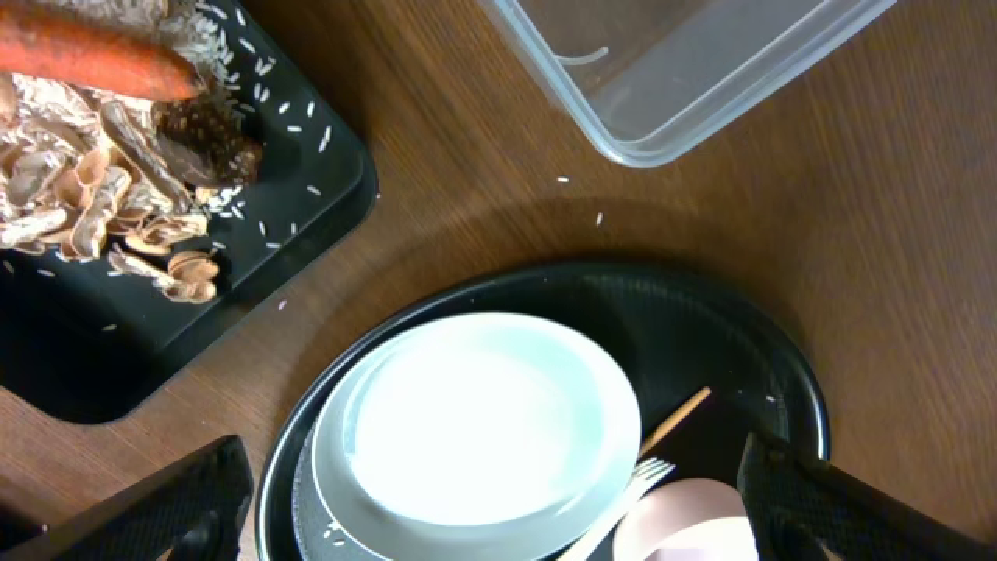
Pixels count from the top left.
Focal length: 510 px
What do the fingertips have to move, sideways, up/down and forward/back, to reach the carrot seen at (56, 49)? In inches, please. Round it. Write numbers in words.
Left by six inches, up by three inches, forward by five inches.
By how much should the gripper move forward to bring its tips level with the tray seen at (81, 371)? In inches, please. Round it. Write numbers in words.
Five inches.
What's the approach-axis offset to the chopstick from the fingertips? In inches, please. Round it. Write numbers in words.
Seven inches.
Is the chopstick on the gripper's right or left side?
Right.
